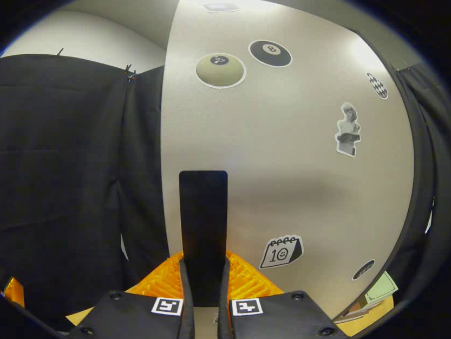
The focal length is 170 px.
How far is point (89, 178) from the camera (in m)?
0.579
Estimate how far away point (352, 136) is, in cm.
14.0
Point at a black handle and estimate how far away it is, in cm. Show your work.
Pixel: (203, 235)
Edges: (182, 238), (226, 238)
Size in pixels = 226 − 182 = 44 px
True size ≈ 3.2 cm
Depth = focal length × true size ÷ size in pixels = 170 × 3.2 ÷ 44 = 12.4 cm
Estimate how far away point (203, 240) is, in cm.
11.7
